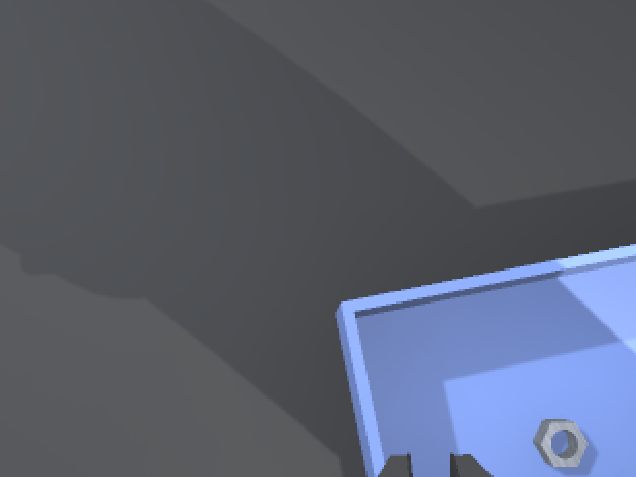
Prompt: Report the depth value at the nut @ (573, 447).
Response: about 15.4 centimetres

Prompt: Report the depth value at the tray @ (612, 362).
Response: about 16.3 centimetres

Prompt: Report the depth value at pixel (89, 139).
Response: about 18.1 centimetres

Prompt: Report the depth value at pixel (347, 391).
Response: about 16.4 centimetres

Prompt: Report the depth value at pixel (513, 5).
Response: about 19.4 centimetres

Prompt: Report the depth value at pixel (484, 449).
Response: about 15.8 centimetres

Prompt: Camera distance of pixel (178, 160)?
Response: about 18.0 centimetres

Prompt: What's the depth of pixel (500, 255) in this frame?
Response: about 17.4 centimetres

